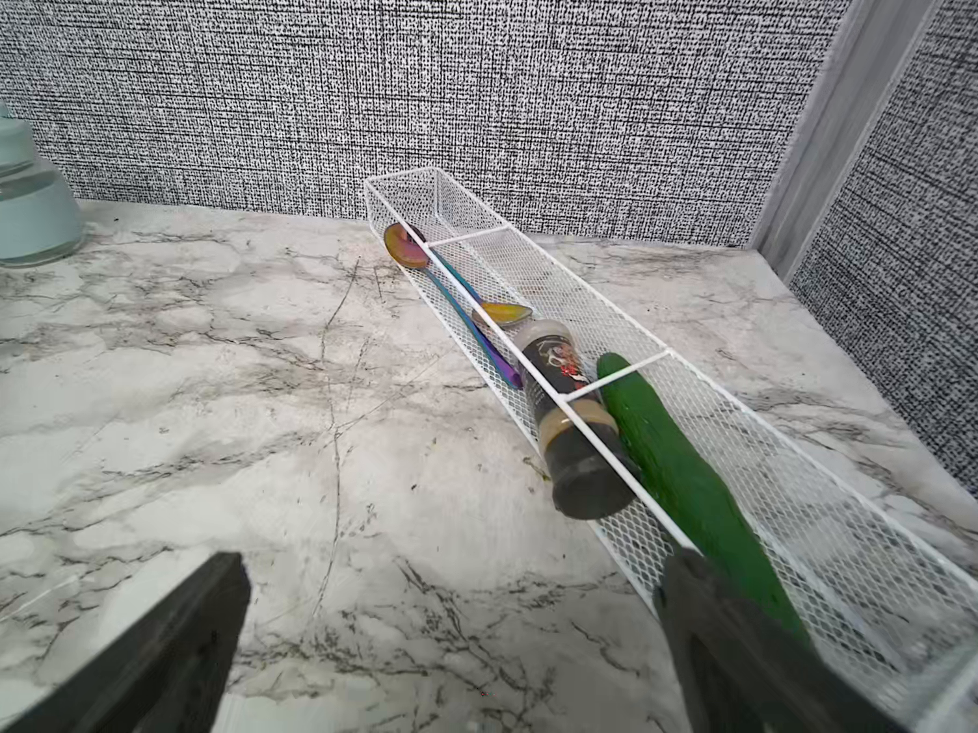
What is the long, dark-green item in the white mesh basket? It is a cucumber.
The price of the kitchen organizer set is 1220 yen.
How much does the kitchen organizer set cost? The kitchen organizer set costs 1220 yen.
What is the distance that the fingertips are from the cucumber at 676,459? 0.153 m.
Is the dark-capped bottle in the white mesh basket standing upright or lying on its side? The bottle is lying on its side.
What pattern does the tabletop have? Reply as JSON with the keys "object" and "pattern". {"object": "tabletop", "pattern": "marble veining"}
